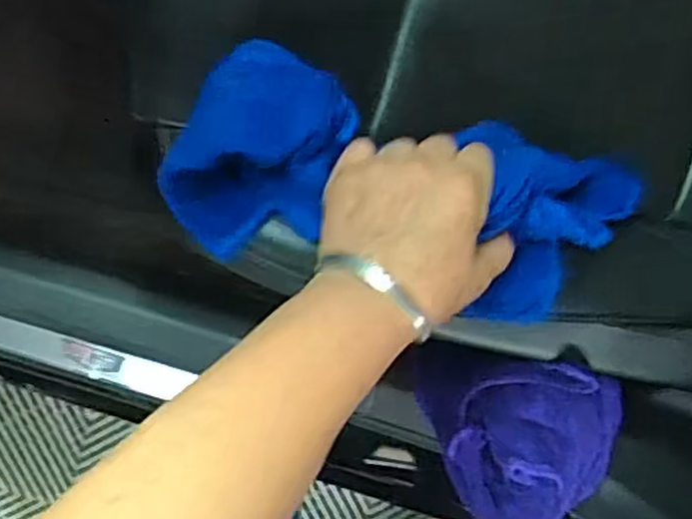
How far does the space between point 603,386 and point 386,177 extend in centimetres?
26.4

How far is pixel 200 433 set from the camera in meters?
0.26

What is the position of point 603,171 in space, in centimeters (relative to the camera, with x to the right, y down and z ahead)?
(17.0, -5.9, 46.0)

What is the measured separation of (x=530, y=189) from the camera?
0.39m

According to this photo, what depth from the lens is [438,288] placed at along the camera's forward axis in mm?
339

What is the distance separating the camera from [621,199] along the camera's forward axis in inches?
18.35

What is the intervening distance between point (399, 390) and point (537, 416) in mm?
117

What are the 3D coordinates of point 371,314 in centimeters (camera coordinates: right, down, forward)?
(1.2, 2.5, 31.7)

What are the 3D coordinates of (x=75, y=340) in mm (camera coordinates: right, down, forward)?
(-227, 68, 592)

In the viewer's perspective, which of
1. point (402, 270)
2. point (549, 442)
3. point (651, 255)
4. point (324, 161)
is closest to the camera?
point (402, 270)

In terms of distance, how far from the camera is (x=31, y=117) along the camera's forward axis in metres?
0.71

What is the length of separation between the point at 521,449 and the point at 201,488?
11.47 inches

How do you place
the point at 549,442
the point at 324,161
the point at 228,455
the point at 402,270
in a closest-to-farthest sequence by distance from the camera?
the point at 228,455 < the point at 402,270 < the point at 324,161 < the point at 549,442

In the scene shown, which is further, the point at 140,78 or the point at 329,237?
the point at 140,78

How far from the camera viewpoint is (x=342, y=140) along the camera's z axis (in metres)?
0.38

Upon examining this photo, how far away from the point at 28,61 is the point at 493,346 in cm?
53.3

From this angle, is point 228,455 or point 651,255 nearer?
point 228,455

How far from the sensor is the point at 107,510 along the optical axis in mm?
241

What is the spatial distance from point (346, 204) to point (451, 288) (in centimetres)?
6.8

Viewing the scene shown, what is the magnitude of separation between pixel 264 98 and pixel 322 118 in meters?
0.03

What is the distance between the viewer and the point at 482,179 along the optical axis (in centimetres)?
35.1

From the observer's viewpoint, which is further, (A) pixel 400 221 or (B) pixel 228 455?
(A) pixel 400 221

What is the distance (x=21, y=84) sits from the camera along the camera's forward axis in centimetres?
69.9
